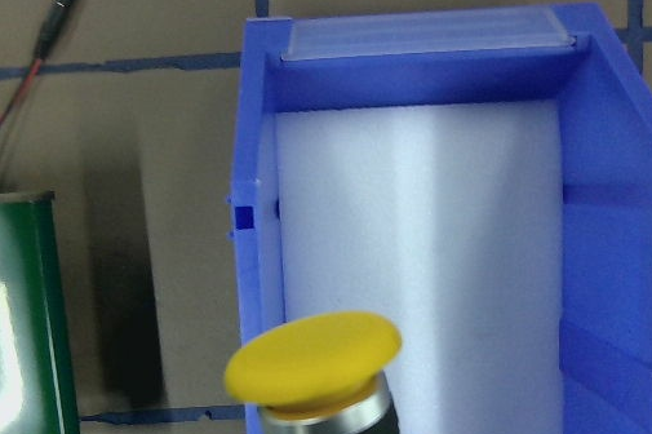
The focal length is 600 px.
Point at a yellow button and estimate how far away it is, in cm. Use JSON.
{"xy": [310, 363], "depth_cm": 14.0}
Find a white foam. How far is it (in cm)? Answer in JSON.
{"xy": [421, 211], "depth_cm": 37.1}
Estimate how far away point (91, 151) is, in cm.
39.9
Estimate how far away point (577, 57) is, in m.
0.327
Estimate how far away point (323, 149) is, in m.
0.368
